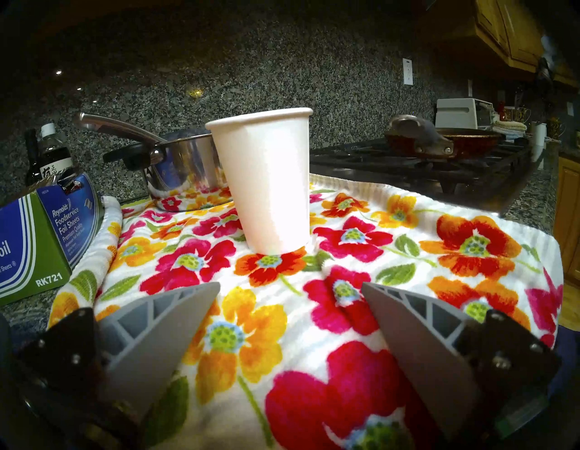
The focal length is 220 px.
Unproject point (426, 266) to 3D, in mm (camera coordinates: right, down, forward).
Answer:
(90, 26, 138)

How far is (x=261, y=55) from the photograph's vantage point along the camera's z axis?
543 millimetres

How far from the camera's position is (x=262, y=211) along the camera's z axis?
0.16 metres

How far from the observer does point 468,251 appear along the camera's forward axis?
0.14m

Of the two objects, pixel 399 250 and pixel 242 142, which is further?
pixel 399 250

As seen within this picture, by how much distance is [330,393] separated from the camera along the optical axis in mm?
77

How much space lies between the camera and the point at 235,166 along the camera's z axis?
5.85 inches

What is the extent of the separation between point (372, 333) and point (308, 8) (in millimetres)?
847

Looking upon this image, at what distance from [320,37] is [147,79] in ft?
1.71

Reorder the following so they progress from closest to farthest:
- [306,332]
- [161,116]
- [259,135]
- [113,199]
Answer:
[306,332] < [259,135] < [113,199] < [161,116]

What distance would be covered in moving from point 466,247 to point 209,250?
0.21m

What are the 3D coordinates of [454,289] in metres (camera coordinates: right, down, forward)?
(0.092, 0.036, 0.112)

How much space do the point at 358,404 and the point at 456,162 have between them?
0.37 m

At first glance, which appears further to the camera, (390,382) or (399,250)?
(399,250)

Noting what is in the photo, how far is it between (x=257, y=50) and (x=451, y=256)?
66.1 centimetres

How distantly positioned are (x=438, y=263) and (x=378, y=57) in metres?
0.93

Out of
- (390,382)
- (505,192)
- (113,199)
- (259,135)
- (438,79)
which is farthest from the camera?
(438,79)

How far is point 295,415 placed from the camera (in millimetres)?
71

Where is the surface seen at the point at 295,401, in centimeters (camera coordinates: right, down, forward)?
(0.2, 6.6, 7.6)

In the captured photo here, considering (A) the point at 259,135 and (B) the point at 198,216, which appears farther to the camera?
(B) the point at 198,216

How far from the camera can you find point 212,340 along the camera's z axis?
4.18 inches

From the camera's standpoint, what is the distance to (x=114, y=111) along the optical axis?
41.8 cm

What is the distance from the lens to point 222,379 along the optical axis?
0.284 ft
